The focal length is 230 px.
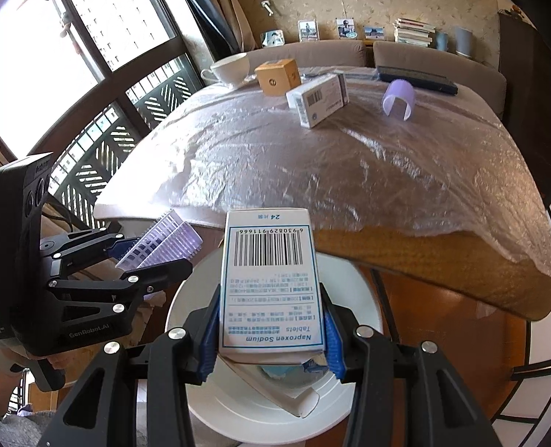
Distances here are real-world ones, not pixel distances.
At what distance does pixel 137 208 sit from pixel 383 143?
12.47 inches

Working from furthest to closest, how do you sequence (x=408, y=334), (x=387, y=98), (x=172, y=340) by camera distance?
1. (x=408, y=334)
2. (x=387, y=98)
3. (x=172, y=340)

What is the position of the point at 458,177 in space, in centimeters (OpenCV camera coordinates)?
(18.0, -4.9, 16.4)

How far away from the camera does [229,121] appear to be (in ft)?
1.082

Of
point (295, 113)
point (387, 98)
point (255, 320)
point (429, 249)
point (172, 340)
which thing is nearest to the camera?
point (172, 340)

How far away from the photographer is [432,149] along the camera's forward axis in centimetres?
19.3

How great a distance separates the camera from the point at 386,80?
30.1cm

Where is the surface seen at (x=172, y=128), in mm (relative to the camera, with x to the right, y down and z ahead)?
(-207, -195, 393)

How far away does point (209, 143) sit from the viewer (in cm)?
30.2

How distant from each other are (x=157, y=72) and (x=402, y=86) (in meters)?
1.564

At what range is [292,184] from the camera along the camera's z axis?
0.692ft

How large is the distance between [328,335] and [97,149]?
139.6 cm

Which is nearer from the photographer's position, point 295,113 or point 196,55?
point 295,113

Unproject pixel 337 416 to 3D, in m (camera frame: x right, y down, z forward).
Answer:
(0.063, 0.191, 0.156)

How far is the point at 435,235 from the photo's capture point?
14.3cm

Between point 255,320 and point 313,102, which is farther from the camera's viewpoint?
point 313,102

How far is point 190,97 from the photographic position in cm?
50.1

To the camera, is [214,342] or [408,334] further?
[408,334]

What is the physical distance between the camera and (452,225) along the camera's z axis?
0.463 ft

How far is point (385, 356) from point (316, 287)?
0.146ft

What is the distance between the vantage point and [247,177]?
0.768 ft

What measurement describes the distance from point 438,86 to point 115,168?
1453 millimetres

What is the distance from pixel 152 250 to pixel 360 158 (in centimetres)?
20.8
